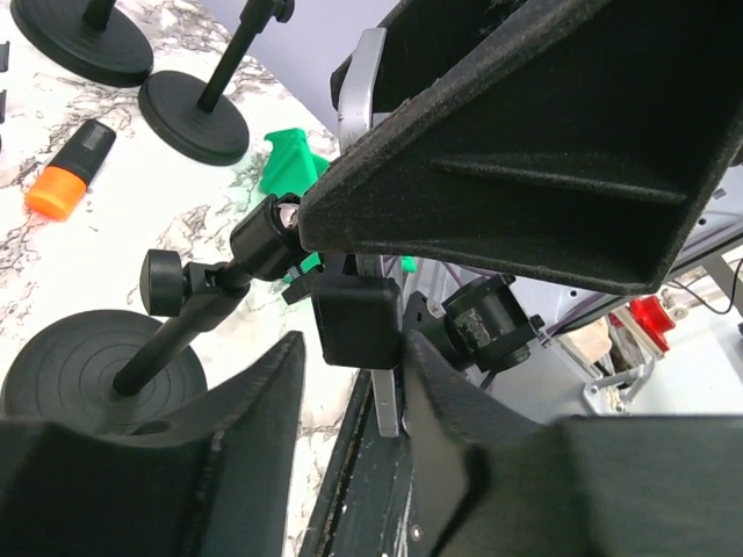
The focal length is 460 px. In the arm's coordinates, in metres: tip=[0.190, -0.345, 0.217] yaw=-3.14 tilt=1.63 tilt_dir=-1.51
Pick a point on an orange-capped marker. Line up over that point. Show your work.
Orange-capped marker: pixel (63, 182)
Where the gripper would land: (134, 506)
Error right in the picture ~ -0.127 m
Error up in the picture ~ 0.178 m
Picture right, in the arm's axes = (cos(yaw), sin(yaw)) = (cos(-3.14), sin(-3.14)) = (-1.000, -0.002)
Picture up, in the arm's axes = (-sin(yaw), cos(yaw)) = (0.002, -1.000)
Move = error right * picture right + error up * picture up = -0.127 * (-1.000, -0.002) + 0.178 * (0.002, -1.000) = (0.127, -0.178) m
Target = tip + move = (0.190, -0.345) + (0.127, -0.178) = (0.317, -0.523) m
Length of the move = sqrt(0.127**2 + (-0.178)**2) = 0.219 m
Lined up to begin with (within 0.02 m)? 0.219 >= 0.02, so no
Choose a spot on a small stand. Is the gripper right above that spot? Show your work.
Small stand: pixel (86, 35)
Where the gripper would land: (134, 506)
Error right in the picture ~ -0.186 m
Error up in the picture ~ 0.348 m
Picture right, in the arm's axes = (cos(yaw), sin(yaw)) = (cos(-3.14), sin(-3.14)) = (-1.000, -0.002)
Picture up, in the arm's axes = (-sin(yaw), cos(yaw)) = (0.002, -1.000)
Move = error right * picture right + error up * picture up = -0.186 * (-1.000, -0.002) + 0.348 * (0.002, -1.000) = (0.187, -0.348) m
Target = tip + move = (0.190, -0.345) + (0.187, -0.348) = (0.377, -0.693) m
Length of the move = sqrt(0.187**2 + (-0.348)**2) = 0.395 m
Lined up (within 0.02 m)? 0.395 >= 0.02, so no
